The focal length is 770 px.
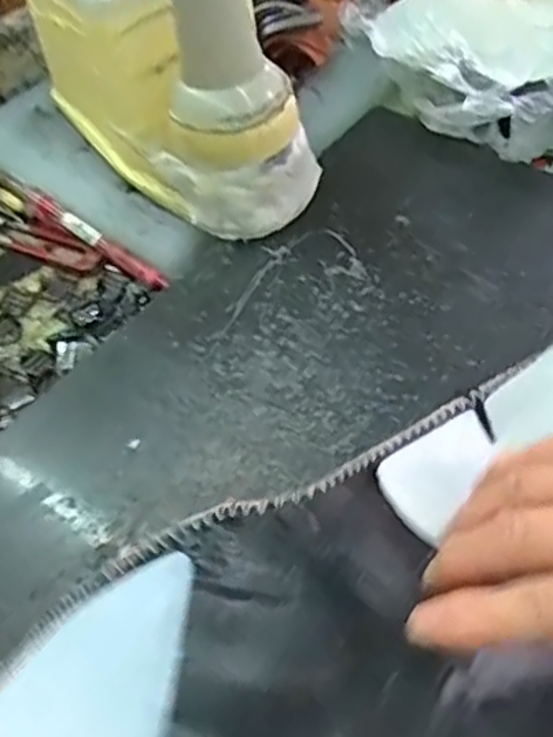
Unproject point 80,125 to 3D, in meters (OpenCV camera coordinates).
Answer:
(-0.134, -0.166, 0.525)

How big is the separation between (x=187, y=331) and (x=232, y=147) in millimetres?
103

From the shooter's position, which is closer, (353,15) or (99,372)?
(99,372)

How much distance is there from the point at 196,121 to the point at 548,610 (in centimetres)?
30.7

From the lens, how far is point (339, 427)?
1.229 ft

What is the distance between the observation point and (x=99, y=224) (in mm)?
492

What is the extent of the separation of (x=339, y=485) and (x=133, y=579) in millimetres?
86

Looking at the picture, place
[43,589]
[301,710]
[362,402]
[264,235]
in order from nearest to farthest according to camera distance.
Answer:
[301,710] → [43,589] → [362,402] → [264,235]

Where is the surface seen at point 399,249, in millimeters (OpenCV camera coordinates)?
(72, -70, 442)

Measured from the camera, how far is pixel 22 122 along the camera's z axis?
551 millimetres

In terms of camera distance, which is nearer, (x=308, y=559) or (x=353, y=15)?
(x=308, y=559)

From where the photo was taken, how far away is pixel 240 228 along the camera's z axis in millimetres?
452

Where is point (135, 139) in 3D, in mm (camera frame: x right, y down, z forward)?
(-85, -138, 461)

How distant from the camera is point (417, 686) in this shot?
27.1 cm

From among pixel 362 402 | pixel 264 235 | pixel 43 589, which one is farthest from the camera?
pixel 264 235

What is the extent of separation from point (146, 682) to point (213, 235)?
26.6 cm

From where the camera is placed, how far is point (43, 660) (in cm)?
29.8

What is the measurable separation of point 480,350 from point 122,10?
10.54 inches

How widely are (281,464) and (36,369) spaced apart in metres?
0.167

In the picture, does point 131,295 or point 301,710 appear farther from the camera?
point 131,295

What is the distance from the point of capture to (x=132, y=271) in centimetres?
48.0

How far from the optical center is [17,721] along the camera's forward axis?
0.289 meters

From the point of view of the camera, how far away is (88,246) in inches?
19.53
